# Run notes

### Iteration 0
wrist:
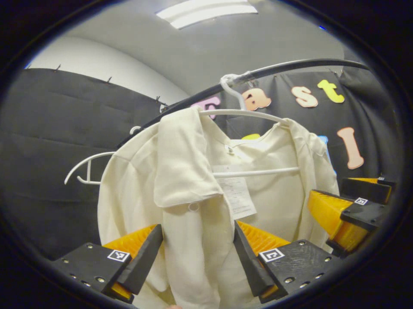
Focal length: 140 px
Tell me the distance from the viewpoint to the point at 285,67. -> roughly 167 millimeters
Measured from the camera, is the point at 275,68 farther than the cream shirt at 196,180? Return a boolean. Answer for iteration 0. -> true
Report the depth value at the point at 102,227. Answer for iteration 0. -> roughly 111 millimeters

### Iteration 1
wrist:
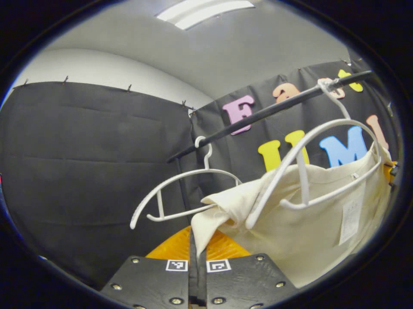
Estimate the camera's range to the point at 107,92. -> roughly 761 millimeters
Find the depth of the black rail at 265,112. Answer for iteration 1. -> roughly 236 millimeters
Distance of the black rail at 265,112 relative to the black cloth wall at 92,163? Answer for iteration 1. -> roughly 794 millimeters
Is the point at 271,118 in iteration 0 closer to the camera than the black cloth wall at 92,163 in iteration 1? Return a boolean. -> true
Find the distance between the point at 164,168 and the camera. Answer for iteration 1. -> roughly 872 millimeters
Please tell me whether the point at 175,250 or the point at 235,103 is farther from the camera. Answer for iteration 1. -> the point at 235,103
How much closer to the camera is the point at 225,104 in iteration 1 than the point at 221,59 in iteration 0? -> 884 millimeters
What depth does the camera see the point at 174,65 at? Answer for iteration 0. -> roughly 2115 millimeters
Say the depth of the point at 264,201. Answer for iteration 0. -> roughly 184 millimeters
